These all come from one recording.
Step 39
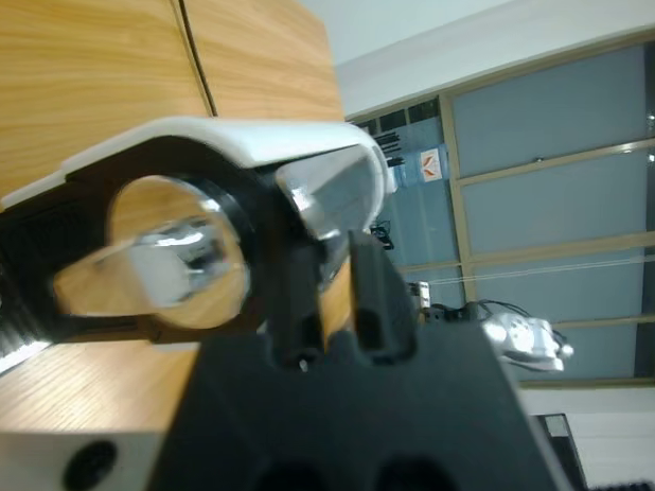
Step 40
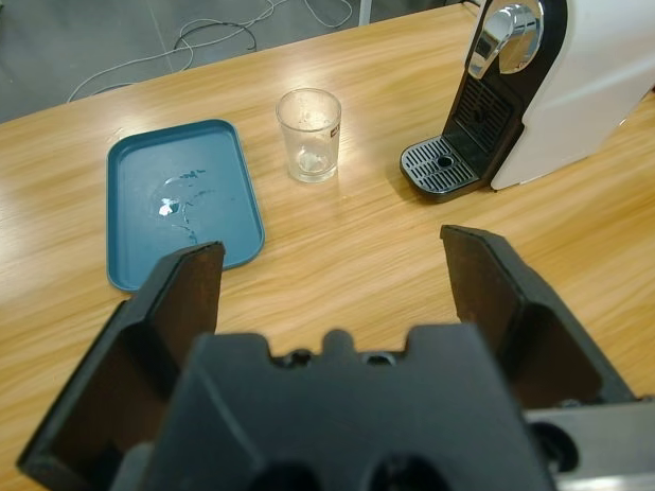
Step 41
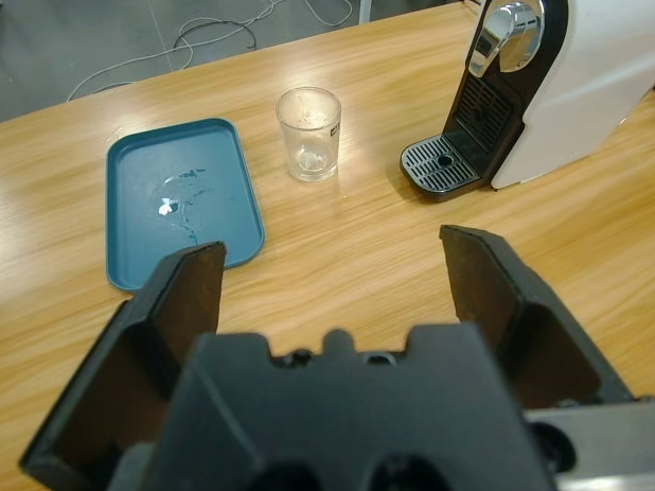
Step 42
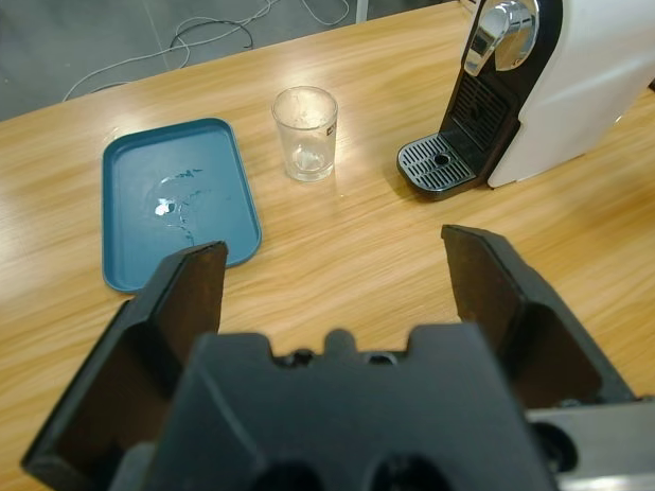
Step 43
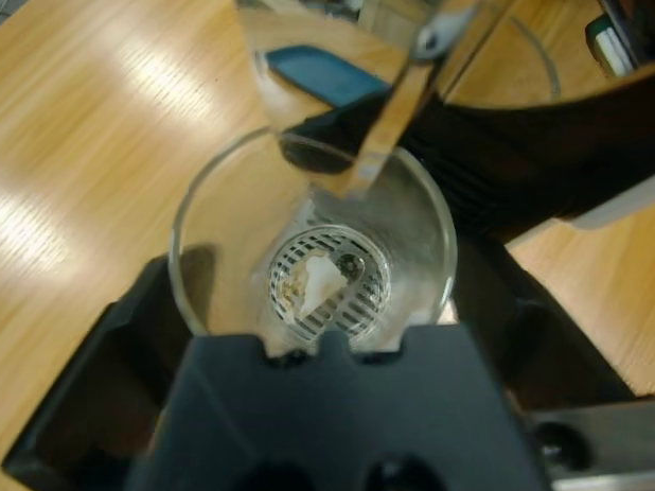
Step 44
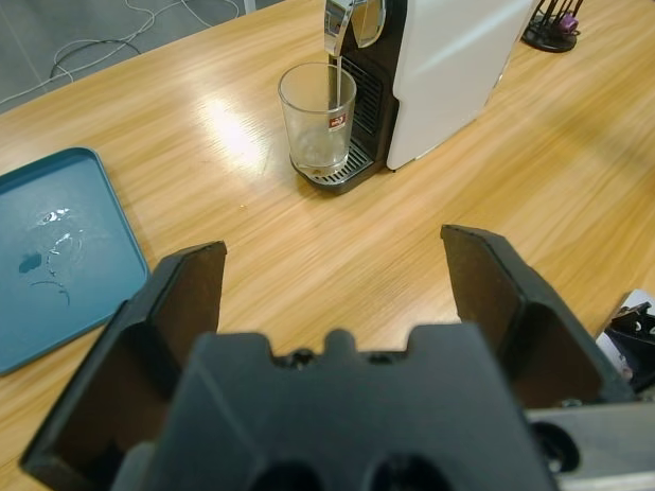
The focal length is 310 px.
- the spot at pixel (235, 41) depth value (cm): 52.7
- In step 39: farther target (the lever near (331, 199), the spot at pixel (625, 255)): spot at pixel (625, 255)
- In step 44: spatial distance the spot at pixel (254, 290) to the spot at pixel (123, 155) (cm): 25.2
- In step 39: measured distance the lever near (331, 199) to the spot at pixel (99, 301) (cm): 9.7
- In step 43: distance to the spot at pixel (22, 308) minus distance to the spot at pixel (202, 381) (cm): 13.8
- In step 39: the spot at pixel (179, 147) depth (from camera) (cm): 11.9
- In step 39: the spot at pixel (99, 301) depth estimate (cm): 11.2
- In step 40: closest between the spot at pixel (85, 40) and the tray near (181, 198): tray near (181, 198)
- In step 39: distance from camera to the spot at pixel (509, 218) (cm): 204.8
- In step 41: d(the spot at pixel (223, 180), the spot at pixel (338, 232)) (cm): 16.6
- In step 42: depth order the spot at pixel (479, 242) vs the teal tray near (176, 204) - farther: teal tray near (176, 204)
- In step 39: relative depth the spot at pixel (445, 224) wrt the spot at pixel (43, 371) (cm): 196.5
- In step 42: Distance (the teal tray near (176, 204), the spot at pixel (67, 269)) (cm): 13.7
